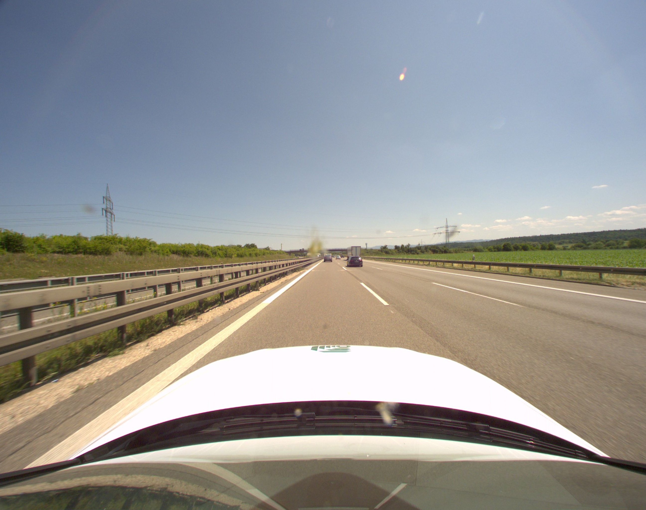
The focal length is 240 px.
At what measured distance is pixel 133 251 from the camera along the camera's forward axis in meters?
39.1

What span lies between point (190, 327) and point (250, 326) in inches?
56.0

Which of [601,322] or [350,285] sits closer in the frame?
[601,322]

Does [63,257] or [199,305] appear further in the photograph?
[63,257]

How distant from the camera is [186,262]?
48.7 meters

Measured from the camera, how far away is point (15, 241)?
82.2 feet

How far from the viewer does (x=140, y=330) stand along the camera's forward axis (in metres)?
4.97

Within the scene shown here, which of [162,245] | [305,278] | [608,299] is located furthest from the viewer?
[162,245]

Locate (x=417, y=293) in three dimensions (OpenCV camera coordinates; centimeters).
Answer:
(340, 150, 913)

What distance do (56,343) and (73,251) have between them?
131ft

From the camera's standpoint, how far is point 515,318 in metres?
5.46

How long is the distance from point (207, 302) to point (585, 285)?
15506 millimetres

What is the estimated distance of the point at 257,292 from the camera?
10.2 m

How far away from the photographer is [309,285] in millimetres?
12310

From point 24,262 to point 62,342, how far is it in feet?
113

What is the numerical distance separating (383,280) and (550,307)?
783cm

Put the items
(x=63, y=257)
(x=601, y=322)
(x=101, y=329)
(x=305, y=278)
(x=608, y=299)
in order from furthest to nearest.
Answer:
(x=63, y=257) → (x=305, y=278) → (x=608, y=299) → (x=601, y=322) → (x=101, y=329)

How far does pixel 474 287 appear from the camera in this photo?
10554 mm

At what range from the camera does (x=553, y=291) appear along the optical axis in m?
9.13

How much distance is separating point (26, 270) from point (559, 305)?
129 ft

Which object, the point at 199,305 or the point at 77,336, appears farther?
the point at 199,305

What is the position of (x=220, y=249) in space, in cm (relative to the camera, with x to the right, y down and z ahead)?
(-3298, -139, 7456)

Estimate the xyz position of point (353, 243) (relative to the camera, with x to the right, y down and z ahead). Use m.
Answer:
(7.06, -2.79, 65.60)
